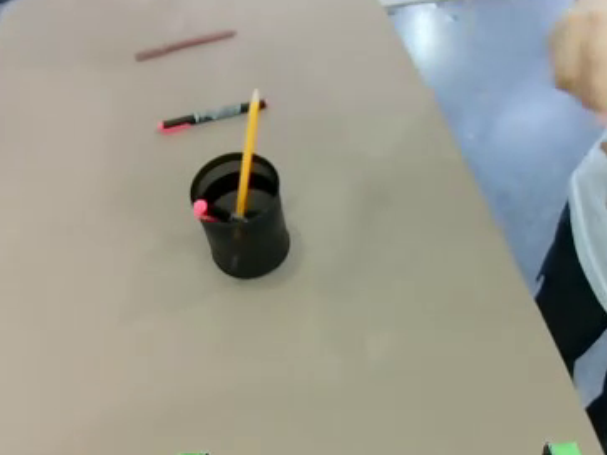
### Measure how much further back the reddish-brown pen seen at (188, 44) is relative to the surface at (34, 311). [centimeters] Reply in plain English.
About 21.4 cm.

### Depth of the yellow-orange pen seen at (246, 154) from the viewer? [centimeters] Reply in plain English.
The camera is 52.8 cm from the yellow-orange pen seen at (246, 154).

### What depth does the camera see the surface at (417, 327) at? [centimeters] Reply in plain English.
56.1 cm from the camera.

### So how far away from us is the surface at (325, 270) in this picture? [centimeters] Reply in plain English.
About 60.4 cm.

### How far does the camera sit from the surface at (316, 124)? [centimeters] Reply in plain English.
Roughly 71.3 cm.

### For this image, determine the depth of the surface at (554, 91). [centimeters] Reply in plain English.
It's about 204.6 cm away.

